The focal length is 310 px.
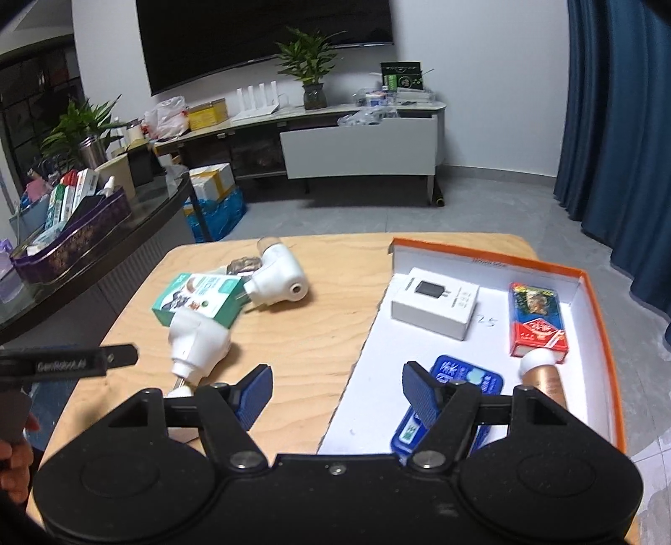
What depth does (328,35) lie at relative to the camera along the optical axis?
1090 millimetres

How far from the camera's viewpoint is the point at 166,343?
0.321 m

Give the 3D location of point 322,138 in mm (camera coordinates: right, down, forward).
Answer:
(-61, -609, 1104)

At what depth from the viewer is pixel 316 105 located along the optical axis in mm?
1210

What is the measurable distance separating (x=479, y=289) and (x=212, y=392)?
1.018 feet

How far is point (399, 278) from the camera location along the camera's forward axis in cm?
35.7

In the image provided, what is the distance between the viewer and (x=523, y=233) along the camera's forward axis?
1.108 metres

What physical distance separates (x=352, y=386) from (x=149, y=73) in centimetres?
204.7

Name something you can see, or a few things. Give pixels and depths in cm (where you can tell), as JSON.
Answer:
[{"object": "blue tin", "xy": [472, 375]}, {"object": "red card pack", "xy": [534, 318], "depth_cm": 26.2}, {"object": "white box", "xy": [436, 302], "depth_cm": 28.5}, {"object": "orange-rimmed tray", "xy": [595, 310], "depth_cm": 22.7}, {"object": "copper bottle", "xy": [544, 379], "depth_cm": 20.2}]

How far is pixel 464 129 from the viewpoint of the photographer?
1366mm

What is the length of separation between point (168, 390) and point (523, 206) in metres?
1.563

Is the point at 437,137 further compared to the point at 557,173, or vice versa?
the point at 557,173

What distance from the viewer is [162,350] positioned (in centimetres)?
31.4

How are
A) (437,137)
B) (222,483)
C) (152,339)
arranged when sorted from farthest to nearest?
1. (437,137)
2. (152,339)
3. (222,483)

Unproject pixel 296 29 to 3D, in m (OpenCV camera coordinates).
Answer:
(-0.179, -1.133, 0.966)

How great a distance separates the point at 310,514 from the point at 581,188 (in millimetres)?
1606

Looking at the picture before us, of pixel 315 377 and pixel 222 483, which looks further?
pixel 315 377

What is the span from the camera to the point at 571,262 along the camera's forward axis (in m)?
0.940
